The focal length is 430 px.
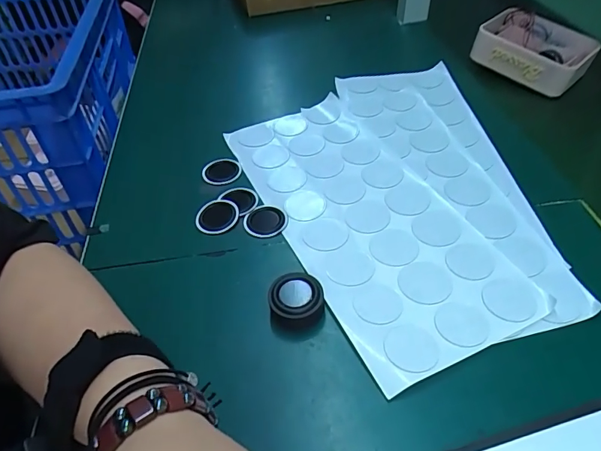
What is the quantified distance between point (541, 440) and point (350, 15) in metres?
0.582

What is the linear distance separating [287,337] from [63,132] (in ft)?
1.182

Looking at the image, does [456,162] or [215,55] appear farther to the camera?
[215,55]

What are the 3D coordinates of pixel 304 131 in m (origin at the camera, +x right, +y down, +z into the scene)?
(0.004, -0.099, 0.455)

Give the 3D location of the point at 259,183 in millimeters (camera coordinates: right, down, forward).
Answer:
(-39, -40, 410)

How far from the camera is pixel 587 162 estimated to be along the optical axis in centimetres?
83.5

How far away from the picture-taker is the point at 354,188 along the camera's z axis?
15.61 inches

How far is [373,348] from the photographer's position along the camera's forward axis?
28.5cm

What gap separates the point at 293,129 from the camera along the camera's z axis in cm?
46.0

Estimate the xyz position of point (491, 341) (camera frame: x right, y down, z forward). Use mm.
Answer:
(126, 77, 284)

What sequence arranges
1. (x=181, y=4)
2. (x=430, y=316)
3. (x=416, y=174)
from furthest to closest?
(x=181, y=4) > (x=416, y=174) > (x=430, y=316)

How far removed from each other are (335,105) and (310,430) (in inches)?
13.32

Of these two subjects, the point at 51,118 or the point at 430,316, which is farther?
the point at 51,118

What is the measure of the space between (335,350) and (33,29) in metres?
0.882

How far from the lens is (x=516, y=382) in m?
0.267

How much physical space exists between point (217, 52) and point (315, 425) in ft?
2.437

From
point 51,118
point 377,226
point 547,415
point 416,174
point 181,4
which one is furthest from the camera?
point 181,4

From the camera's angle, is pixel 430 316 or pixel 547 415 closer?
pixel 547 415

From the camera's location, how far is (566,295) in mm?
300

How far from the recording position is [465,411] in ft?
0.840

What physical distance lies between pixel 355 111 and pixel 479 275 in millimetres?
236

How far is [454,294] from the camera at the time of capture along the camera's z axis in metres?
0.309

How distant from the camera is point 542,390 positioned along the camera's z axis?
0.263 meters
